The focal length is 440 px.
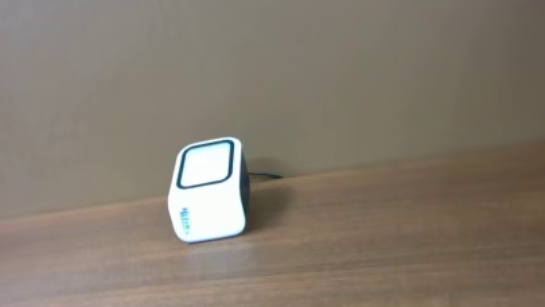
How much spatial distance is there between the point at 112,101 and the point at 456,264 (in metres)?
0.508

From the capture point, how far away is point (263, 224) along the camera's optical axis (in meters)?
0.536

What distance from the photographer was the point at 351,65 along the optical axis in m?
0.572

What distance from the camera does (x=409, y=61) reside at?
22.00 inches

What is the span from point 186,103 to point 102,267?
0.805 ft

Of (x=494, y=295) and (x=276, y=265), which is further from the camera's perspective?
(x=276, y=265)

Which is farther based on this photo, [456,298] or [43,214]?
[43,214]

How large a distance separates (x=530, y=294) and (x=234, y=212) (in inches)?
12.31

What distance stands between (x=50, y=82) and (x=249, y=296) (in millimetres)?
449

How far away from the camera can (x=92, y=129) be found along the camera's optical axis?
67.1 cm

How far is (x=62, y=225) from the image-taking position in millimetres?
678

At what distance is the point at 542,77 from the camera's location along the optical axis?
0.539 metres

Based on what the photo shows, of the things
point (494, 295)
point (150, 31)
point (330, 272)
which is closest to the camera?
point (494, 295)

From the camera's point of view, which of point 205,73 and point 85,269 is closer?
point 85,269

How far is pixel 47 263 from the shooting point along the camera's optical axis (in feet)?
1.889

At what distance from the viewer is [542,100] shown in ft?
1.803

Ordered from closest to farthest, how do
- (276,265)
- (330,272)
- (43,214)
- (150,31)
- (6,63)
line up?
(330,272) → (276,265) → (150,31) → (6,63) → (43,214)

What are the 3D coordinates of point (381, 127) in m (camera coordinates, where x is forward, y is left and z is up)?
(0.599, -0.151, 0.036)

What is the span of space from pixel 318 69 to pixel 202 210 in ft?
0.779

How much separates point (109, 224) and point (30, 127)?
7.84 inches

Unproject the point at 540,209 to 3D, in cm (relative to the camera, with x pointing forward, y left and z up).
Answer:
(42.7, -27.4, -5.7)

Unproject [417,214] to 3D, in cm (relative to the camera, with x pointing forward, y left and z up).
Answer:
(47.3, -16.2, -6.8)

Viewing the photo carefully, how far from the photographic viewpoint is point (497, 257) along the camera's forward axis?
377mm
